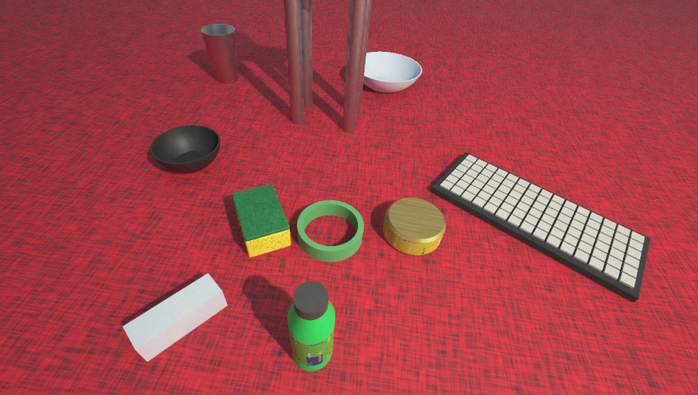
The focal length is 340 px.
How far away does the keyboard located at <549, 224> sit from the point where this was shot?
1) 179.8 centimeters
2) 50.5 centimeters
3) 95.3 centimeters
2
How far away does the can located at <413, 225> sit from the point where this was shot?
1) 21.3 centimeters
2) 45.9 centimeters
2
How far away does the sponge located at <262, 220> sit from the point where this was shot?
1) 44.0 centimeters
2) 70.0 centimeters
1
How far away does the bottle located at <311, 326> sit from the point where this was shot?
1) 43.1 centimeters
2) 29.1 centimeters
2
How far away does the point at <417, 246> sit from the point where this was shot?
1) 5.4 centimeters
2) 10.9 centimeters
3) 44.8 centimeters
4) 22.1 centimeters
3
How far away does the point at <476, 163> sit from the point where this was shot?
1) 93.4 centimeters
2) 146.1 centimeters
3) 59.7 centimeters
3
